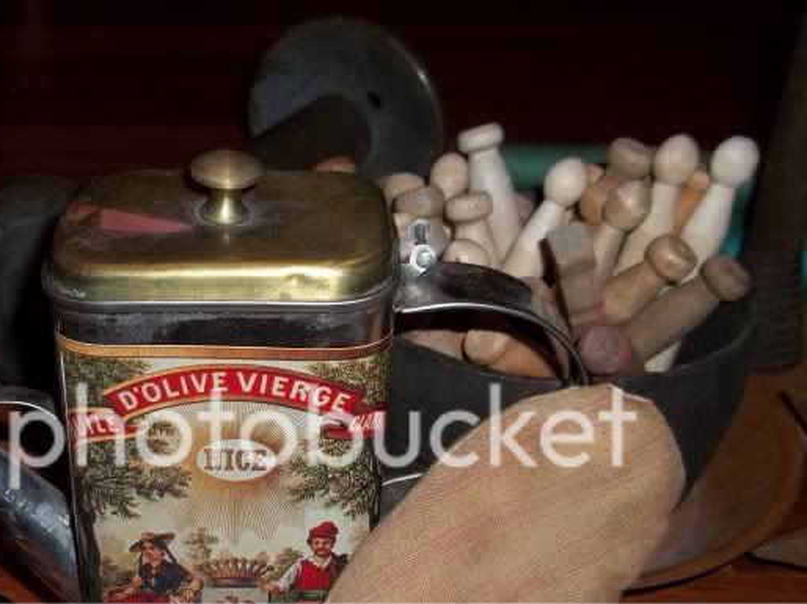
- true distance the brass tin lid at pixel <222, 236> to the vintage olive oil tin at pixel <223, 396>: 4.7 cm
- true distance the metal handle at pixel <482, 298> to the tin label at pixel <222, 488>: 9.8 cm
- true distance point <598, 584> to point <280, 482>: 9.9 cm
